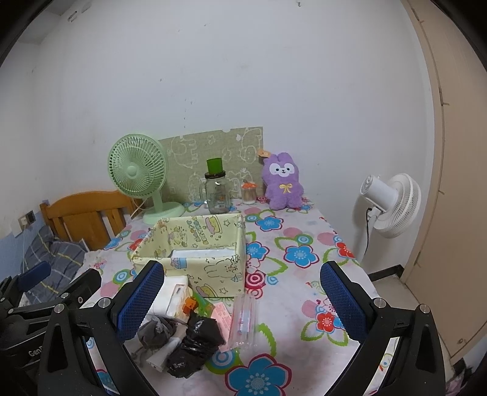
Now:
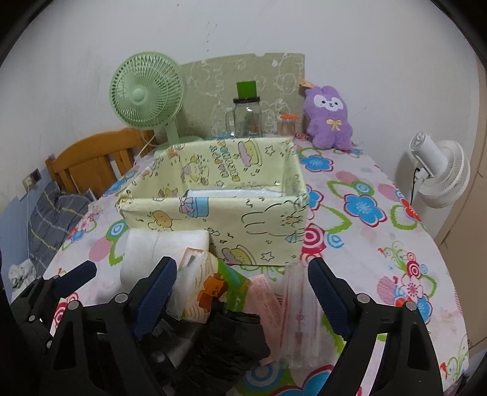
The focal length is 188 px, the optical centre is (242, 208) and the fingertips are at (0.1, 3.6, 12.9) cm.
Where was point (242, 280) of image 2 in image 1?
[207, 302]
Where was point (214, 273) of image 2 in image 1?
[190, 296]
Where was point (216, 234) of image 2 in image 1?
[191, 278]
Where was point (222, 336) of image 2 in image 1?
[195, 328]
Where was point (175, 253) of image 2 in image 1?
[169, 287]
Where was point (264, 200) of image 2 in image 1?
[214, 258]
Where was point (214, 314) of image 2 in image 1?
[191, 317]
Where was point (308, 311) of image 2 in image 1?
[245, 319]
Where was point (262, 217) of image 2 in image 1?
[214, 268]
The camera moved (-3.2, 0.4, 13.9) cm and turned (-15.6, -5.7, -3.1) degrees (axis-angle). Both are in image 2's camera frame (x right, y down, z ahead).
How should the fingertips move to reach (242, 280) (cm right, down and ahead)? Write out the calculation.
Same point in image 1: (207, 302)
Lens distortion: too large to triangulate
Depth ≈ 16.0 cm
Right of the camera ≈ 0.0 cm
Down from the camera ≈ 6.4 cm
Offset = (right, down, depth) - fingertips = (0.0, 6.4, 16.0) - (0.1, 3.6, 12.9) = (-0.1, 2.8, 3.1) cm
Between the fingers? no
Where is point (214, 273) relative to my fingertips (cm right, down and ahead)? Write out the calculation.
Same point in image 1: (190, 296)
Lens distortion: too large to triangulate
Depth ≈ 13.0 cm
Right of the camera ≈ -2.0 cm
Down from the camera ≈ 4.7 cm
Offset = (right, down, depth) - fingertips = (-2.0, 4.7, 13.0) - (0.1, 3.6, 12.9) = (-2.1, 1.1, 0.1) cm
Between the fingers? maybe
